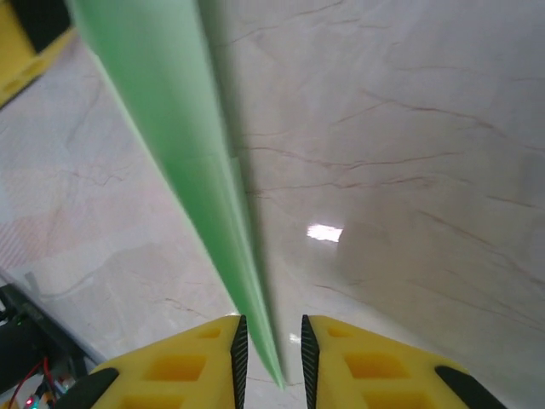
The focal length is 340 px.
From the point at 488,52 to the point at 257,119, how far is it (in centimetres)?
6.2

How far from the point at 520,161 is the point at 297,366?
101 millimetres

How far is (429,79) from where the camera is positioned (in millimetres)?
74

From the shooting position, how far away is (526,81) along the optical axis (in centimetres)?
6.4

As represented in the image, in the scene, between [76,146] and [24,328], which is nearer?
[76,146]

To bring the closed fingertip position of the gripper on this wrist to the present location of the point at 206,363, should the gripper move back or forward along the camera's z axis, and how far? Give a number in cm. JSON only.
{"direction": "back", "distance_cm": 2.8}

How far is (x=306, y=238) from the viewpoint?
10.8 centimetres

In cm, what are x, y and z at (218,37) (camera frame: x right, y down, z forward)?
(-1.6, -5.4, 10.8)

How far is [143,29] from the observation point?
0.13 metres

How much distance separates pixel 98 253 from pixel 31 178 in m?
0.10

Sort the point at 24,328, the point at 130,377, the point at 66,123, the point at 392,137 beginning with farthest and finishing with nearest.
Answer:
the point at 24,328
the point at 66,123
the point at 392,137
the point at 130,377

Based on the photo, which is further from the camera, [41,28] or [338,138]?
[41,28]

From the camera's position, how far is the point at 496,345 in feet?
0.27

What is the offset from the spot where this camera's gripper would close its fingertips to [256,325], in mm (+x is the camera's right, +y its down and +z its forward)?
(-6, 13, 40)

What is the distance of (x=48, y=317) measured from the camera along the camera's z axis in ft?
1.13

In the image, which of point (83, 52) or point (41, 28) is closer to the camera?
point (41, 28)

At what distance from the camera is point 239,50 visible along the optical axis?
104 millimetres

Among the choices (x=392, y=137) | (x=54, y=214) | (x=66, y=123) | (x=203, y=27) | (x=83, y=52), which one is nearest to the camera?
(x=392, y=137)

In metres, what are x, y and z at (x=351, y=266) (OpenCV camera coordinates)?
(0.025, 0.018, 0.100)

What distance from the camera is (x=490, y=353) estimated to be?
0.270 feet

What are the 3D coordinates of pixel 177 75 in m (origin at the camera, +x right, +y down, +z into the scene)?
(-0.034, -0.048, 0.124)

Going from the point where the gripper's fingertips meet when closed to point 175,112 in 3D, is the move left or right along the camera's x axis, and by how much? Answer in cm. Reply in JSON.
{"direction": "left", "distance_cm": 3.8}

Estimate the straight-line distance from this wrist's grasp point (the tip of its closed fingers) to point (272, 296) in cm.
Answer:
3.2

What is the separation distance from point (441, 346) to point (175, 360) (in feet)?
0.23

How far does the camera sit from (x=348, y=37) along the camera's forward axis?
82 mm

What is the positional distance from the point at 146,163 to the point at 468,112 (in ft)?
0.42
